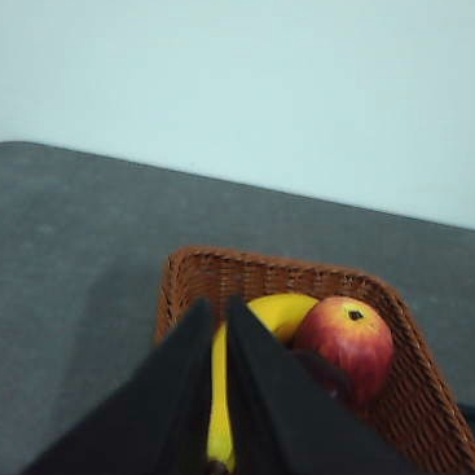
Would shifting the gripper slightly leftward, as seen by the camera, bring it nearer to the yellow banana at pixel column 280, row 311? Answer: no
For the part of the brown wicker basket at pixel column 414, row 414 to be kept by the crop, which half of the frame should be trimmed off, right or left? Answer: left
